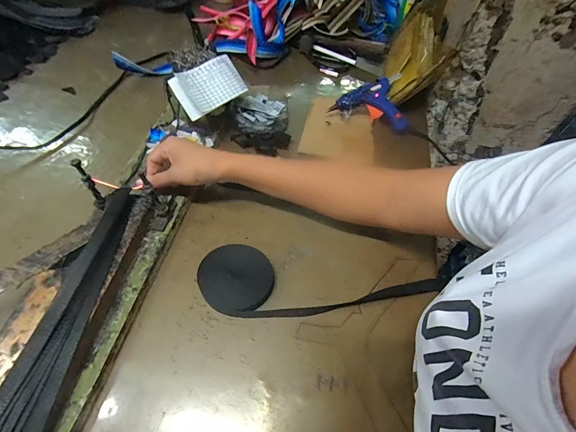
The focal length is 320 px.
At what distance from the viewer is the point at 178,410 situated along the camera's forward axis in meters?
0.319

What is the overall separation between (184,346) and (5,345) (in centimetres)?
15.7

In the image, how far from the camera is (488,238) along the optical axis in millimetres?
271

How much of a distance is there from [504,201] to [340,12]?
0.697m

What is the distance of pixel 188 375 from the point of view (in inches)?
13.30

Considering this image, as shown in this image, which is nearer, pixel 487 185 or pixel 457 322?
pixel 457 322

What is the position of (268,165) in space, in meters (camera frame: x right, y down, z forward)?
(-0.023, -0.062, 0.406)

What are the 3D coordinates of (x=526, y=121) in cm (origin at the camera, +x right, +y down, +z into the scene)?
(41.6, -16.4, 53.4)

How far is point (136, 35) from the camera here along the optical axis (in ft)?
2.610

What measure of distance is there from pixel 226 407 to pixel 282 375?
0.202ft

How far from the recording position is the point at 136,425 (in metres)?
0.312

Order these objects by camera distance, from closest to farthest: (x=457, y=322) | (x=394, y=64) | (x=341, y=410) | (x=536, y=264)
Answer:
(x=536, y=264), (x=457, y=322), (x=341, y=410), (x=394, y=64)

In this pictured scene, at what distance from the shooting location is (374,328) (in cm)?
36.8

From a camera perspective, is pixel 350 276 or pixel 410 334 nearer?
pixel 410 334

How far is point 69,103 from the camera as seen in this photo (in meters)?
0.615

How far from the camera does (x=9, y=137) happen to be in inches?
22.13

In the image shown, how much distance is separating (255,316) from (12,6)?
2.759 feet

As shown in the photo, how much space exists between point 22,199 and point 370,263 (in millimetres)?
491

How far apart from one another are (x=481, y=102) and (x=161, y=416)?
0.632 meters

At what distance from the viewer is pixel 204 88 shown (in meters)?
0.482

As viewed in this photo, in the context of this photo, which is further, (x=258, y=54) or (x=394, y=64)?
(x=258, y=54)

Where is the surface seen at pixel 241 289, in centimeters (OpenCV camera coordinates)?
(-5.5, 9.0, 38.9)

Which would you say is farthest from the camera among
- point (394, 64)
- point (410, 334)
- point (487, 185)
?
point (394, 64)
